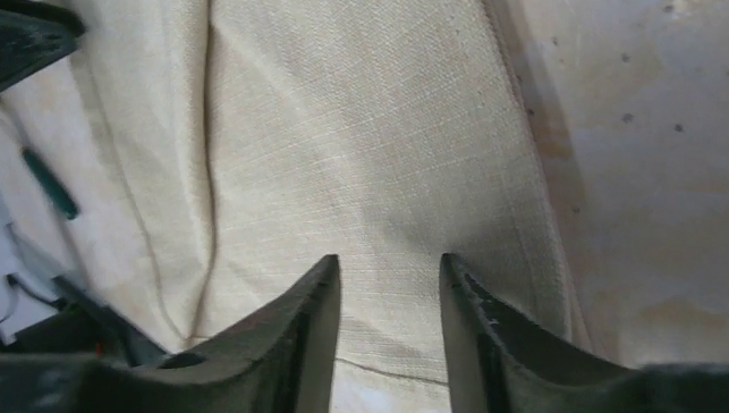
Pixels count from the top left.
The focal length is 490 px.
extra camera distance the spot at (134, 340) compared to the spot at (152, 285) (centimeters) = 9.7
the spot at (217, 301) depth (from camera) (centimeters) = 29.8
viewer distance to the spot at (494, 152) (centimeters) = 12.5
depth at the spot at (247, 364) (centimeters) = 7.1
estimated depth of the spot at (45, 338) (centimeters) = 50.5
